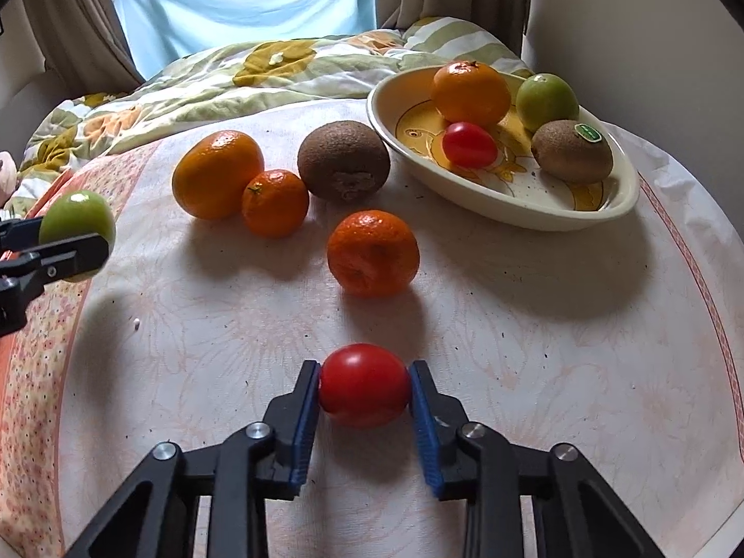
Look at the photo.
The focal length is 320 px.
Prompt: 1.4 cm wide hole, the red tomato seen at (363, 381) pass or not
Response: No

Prompt: Say the depth of the sticker. In cm, please.
Response: 14.9 cm

Prompt: Which has the larger distance to the camera, the red tomato seen at (363, 381) or the kiwi seen at (343, 162)?
Response: The kiwi

Prompt: Measure the sticker seen at (587, 132) to the red tomato seen at (363, 381), straight line. In cm, please.
Response: 20.5 cm

